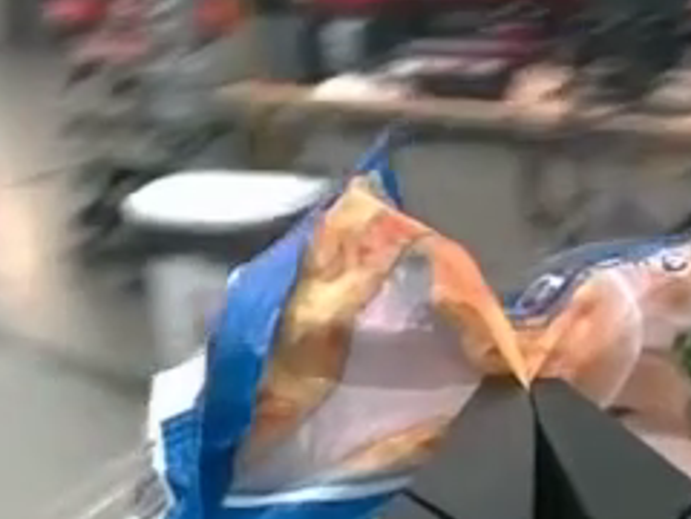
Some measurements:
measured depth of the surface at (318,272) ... 127 millimeters
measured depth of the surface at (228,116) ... 2807 millimeters
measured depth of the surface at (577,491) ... 76 millimeters
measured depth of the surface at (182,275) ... 2146 millimeters
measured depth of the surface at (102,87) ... 3205 millimeters
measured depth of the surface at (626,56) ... 2102 millimeters
